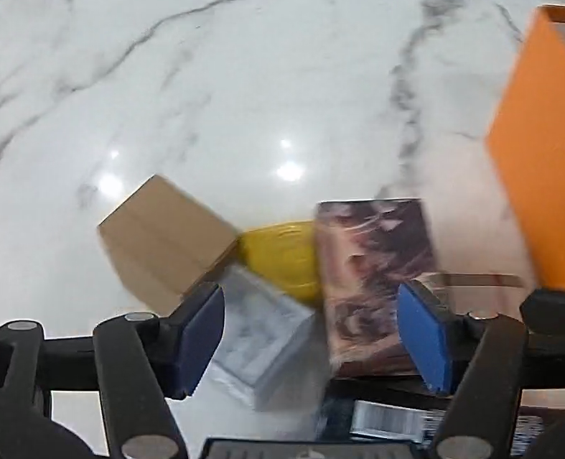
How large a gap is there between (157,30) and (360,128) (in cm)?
19.3

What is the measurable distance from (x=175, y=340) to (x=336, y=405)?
0.14 metres

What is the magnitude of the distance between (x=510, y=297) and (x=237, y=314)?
15.1cm

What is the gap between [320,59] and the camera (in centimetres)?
39.9

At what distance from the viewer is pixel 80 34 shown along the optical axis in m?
0.41

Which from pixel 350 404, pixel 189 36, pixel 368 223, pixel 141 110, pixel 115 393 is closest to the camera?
pixel 115 393

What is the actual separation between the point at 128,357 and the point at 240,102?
0.995 ft

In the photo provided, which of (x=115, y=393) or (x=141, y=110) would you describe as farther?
(x=141, y=110)

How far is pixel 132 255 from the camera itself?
0.23 m

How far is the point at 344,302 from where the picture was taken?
0.24 m

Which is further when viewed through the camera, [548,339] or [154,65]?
[154,65]

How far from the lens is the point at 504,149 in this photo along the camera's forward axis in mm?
329

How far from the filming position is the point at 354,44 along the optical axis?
1.349ft

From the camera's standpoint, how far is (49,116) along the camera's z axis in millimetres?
358

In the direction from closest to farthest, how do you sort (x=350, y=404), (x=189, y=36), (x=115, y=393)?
(x=115, y=393) → (x=350, y=404) → (x=189, y=36)

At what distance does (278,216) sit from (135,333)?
0.23 metres

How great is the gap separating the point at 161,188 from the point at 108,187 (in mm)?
90

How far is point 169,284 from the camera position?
0.743ft

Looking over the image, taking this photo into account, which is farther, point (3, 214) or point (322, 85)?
point (322, 85)

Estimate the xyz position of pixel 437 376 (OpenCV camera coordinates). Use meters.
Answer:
(0.032, 0.031, 0.106)

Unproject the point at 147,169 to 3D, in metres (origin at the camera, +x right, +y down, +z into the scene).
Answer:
(-0.087, -0.037, 0.335)

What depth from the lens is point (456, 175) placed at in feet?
1.11

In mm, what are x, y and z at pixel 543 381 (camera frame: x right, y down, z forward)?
(49, 30, 90)
